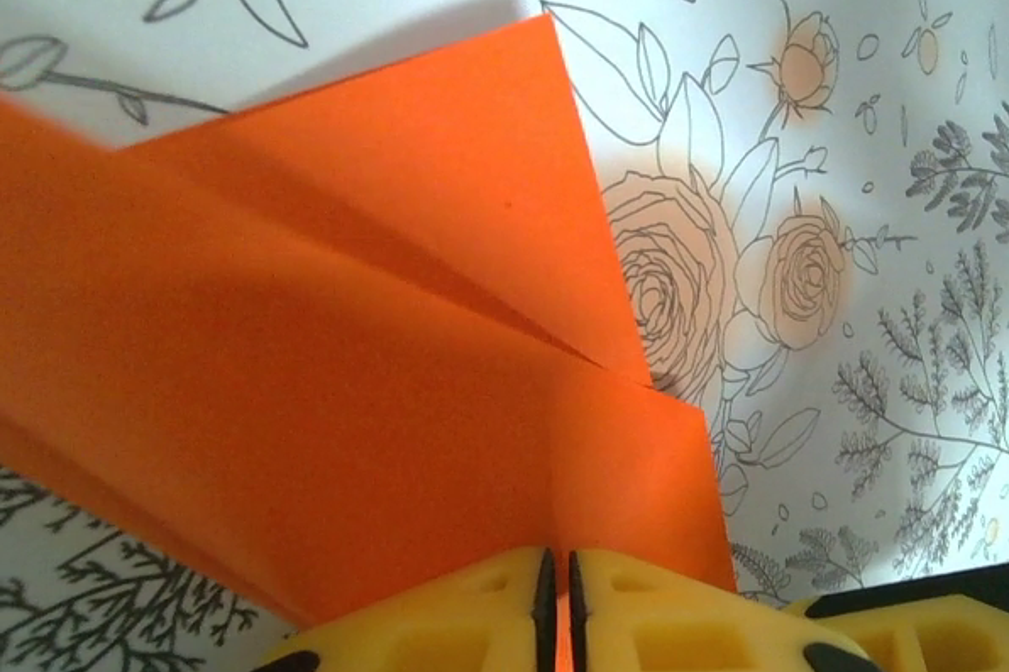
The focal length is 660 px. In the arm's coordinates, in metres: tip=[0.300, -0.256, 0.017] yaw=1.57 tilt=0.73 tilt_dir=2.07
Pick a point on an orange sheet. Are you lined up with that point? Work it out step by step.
Orange sheet: at (298, 325)
Where the gripper would land, going straight down: (551, 572)
Error right in the image ≈ -0.034 m
Error up in the image ≈ 0.039 m
Image right, in the arm's axes = (cos(yaw), sin(yaw)) = (cos(1.57), sin(1.57)) = (0.001, 1.000)
Image up, in the arm's axes = (-sin(yaw), cos(yaw)) = (-1.000, 0.001)
Move = error right · image right + error up · image up = -0.034 · (0.001, 1.000) + 0.039 · (-1.000, 0.001) = (-0.039, -0.034) m
New position = tip + move = (0.300, -0.256) + (-0.039, -0.034) = (0.261, -0.290) m
Distance to move = √((-0.039)² + (-0.034)²) = 0.052 m
Lined up (within 0.02 m)? 0.052 ≥ 0.02, so no
